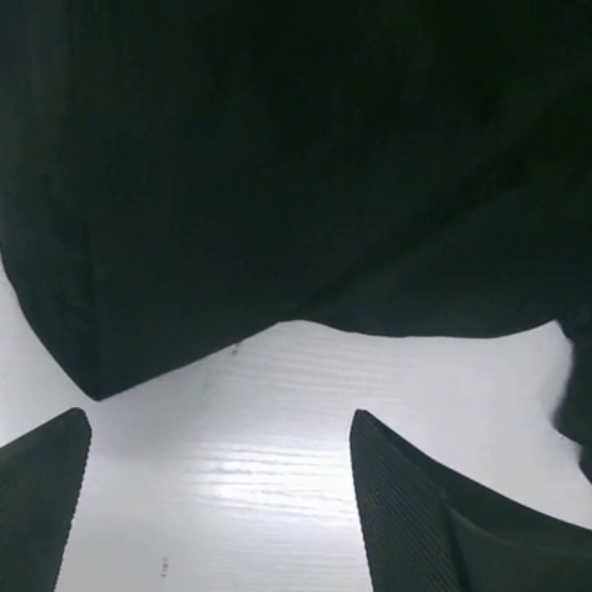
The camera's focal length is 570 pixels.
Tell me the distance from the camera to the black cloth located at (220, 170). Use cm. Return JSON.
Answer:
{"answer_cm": 26}
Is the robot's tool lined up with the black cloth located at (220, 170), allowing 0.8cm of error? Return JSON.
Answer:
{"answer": false}
